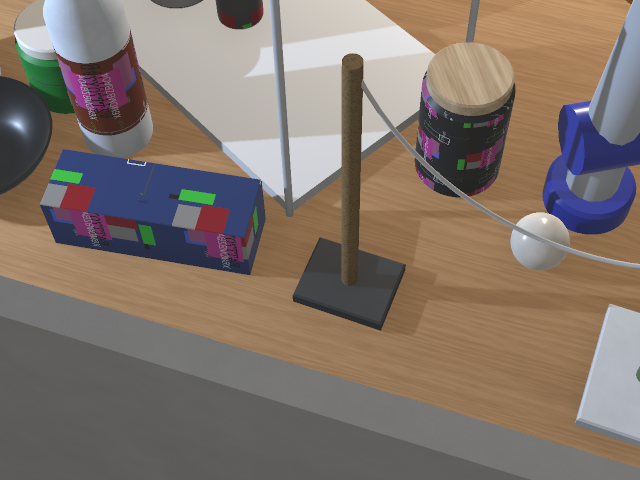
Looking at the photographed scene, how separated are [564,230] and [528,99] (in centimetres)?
21.0

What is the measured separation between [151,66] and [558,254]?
0.496m

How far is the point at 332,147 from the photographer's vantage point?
1.115 metres

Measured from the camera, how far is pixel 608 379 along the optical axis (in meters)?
0.966

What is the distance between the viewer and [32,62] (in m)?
1.097

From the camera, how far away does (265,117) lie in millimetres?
1138

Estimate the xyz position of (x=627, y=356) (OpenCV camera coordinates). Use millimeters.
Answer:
(285, 108, 979)

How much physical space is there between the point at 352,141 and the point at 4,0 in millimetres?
624

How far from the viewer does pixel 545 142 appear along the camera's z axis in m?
1.134

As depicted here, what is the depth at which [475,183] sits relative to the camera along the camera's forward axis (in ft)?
3.519

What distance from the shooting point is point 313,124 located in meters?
1.132

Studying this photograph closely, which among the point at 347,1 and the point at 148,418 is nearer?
the point at 148,418

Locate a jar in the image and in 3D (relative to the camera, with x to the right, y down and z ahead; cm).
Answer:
[464, 117], at (13.5, -11.5, 98.8)

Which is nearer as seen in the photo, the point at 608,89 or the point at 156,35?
the point at 608,89

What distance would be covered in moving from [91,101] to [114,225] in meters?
0.131

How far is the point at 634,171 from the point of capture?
1111 millimetres

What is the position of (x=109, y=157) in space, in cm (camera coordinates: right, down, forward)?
(-20.8, -8.2, 104.4)

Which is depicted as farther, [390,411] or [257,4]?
[257,4]
